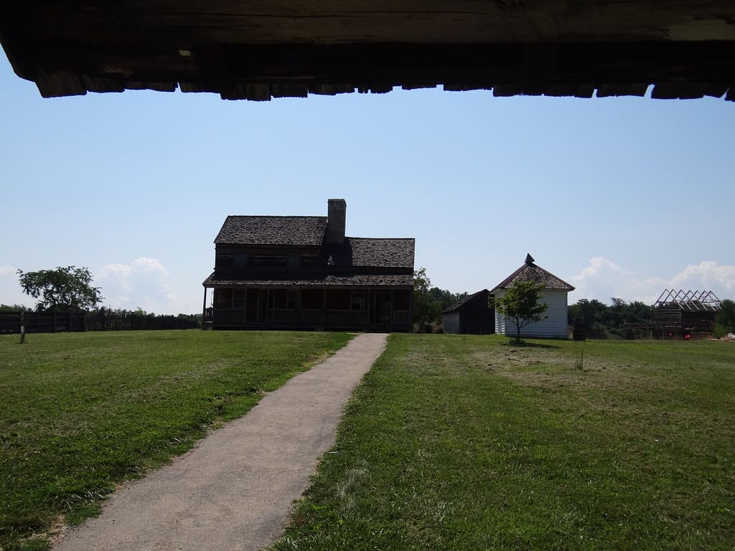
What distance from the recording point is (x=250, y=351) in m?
19.6

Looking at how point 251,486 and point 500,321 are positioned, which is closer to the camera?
point 251,486

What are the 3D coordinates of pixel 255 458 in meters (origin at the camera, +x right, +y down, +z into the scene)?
(-1.51, 2.48, 7.35)

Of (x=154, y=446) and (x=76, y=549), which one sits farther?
(x=154, y=446)

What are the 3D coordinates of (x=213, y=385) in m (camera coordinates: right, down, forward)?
(-3.43, 2.46, 12.12)

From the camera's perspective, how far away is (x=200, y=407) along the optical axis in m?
9.96

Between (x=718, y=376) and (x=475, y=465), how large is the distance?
1277 centimetres

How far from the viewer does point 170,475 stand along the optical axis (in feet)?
21.7

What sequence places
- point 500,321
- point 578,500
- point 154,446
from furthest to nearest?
point 500,321, point 154,446, point 578,500

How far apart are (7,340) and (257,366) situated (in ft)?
51.2

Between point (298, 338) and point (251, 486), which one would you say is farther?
point (298, 338)

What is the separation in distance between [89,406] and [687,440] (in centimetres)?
1005

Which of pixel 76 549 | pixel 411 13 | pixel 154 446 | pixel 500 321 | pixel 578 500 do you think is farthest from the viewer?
pixel 500 321

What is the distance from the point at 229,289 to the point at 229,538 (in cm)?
3631

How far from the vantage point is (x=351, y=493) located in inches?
235

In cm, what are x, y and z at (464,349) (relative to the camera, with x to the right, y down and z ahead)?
(427, 325, 2403)

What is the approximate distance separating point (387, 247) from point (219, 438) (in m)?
34.7

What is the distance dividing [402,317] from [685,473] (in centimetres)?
3148

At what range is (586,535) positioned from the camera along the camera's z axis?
16.9 ft

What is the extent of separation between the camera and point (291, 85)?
332cm

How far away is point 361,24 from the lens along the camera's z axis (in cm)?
269

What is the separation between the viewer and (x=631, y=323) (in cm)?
6294

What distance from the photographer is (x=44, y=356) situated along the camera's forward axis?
56.9 ft
